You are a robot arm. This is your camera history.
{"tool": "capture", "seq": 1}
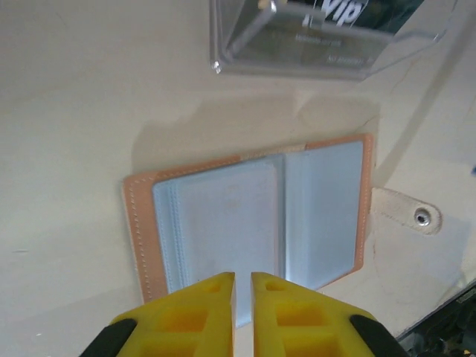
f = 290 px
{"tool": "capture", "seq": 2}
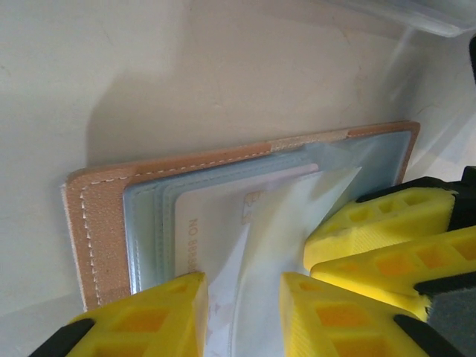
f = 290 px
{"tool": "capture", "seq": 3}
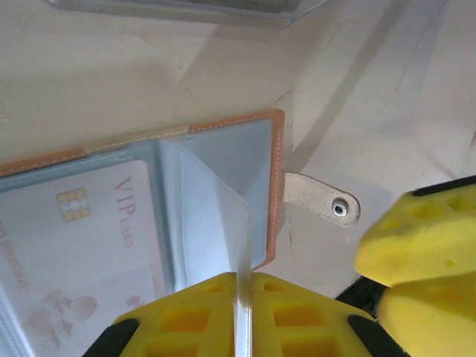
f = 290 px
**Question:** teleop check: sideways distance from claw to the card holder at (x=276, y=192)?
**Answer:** Right 0.8 in.

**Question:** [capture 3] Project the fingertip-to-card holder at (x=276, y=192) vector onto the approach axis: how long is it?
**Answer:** 3.5 in.

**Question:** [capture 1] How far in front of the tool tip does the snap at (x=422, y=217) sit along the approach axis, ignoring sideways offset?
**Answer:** 3.6 in.

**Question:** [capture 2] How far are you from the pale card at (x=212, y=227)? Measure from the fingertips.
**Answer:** 0.9 in.

